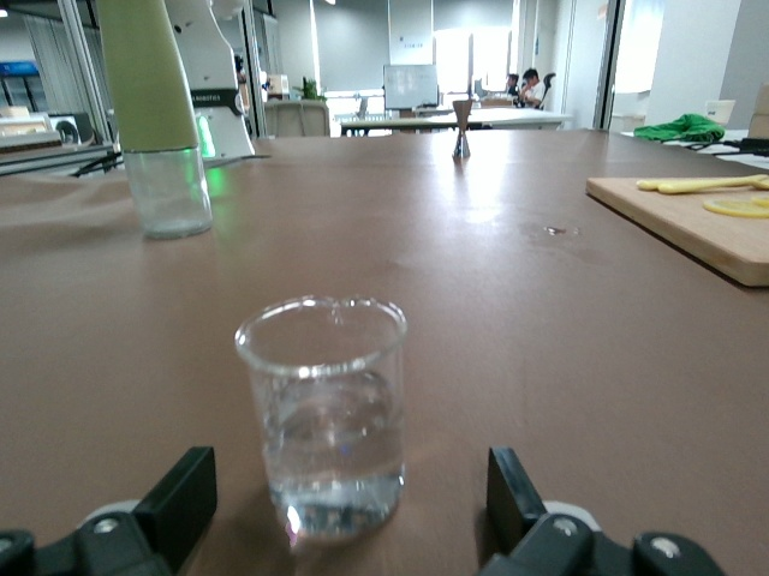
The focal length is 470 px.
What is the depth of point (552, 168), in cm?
79.1
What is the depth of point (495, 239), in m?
0.417
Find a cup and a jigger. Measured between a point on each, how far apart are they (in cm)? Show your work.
Cup: pixel (321, 357), depth ≈ 16.5 cm
Jigger: pixel (463, 107), depth ≈ 88.0 cm
Offset across the image ≈ 40.7 cm
Depth offset = 88.0 - 16.5 = 71.5 cm
Distance = sqrt(offset across the image^2 + depth offset^2) = sqrt(40.7^2 + 71.5^2) = 82.3 cm
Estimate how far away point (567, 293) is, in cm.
30.0
